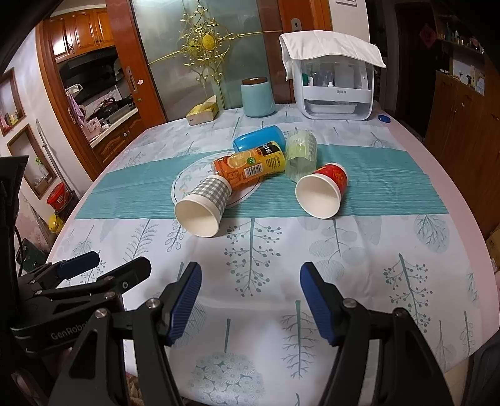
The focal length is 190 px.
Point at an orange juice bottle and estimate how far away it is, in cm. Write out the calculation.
Pixel: (243, 166)
Opposite edges: (243, 151), (254, 179)
Apparent span = sqrt((254 - 243)^2 + (179 - 151)^2) = 30 px
True span: about 5.4 cm
Depth = focal length * true span / apparent span = 190 * 5.4 / 30 = 34.2 cm
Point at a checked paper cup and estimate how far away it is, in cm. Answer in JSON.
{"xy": [198, 212], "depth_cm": 27.2}
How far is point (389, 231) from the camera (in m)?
0.24
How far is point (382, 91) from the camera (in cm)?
187.4
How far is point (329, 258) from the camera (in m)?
0.23
